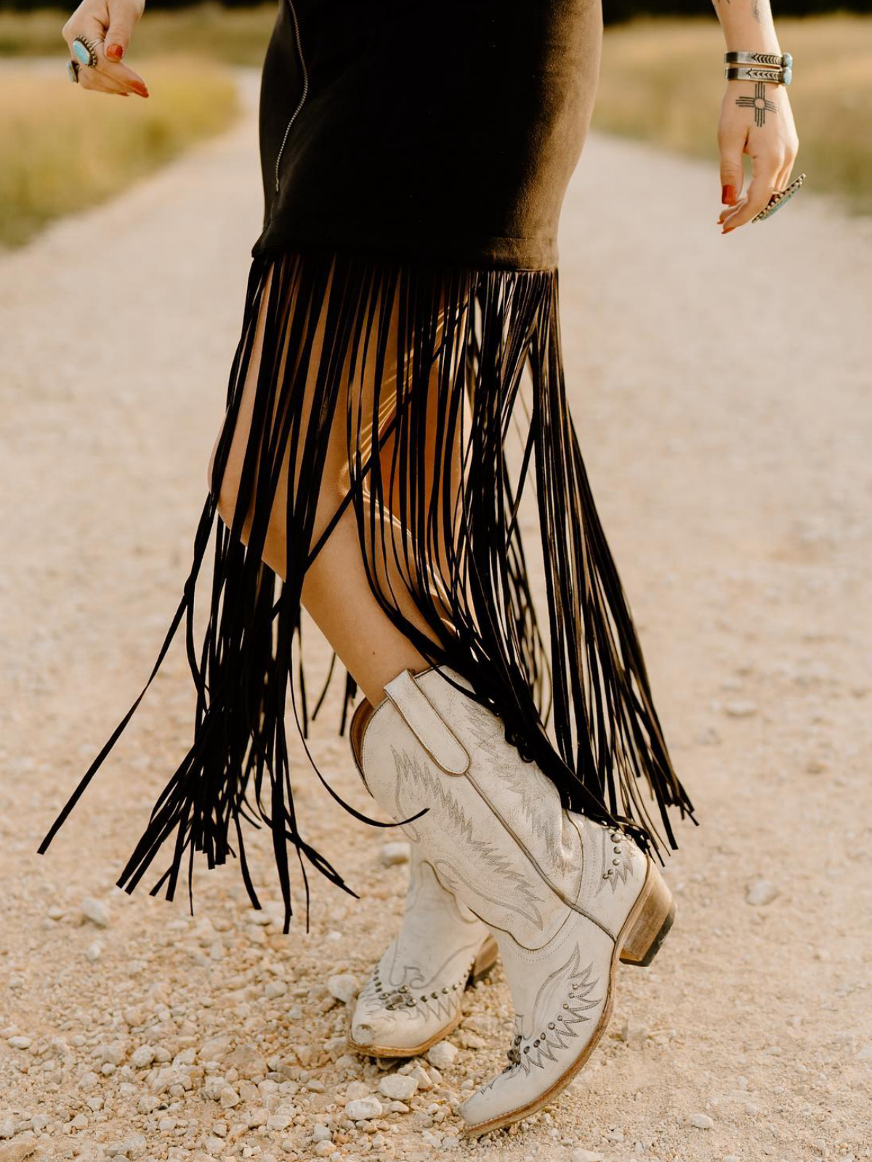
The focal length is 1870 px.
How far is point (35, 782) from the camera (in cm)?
223.3
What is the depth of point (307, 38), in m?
1.58
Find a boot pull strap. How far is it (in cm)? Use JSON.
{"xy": [427, 724], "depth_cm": 161.2}
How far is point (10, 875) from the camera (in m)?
2.03
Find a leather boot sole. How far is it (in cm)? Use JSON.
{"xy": [628, 952], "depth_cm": 167.5}
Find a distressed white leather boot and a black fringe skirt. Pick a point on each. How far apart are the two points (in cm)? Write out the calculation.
Distressed white leather boot: pixel (517, 876), depth ≈ 163.0 cm
Black fringe skirt: pixel (418, 547), depth ≈ 167.5 cm
Gap in the image plane ≈ 30.0 cm
Depth gap = 167.5 - 163.0 = 4.5 cm
Straight-line distance = √(gap in the image plane² + depth gap²) = √(30.0² + 4.5²) = 30.3 cm
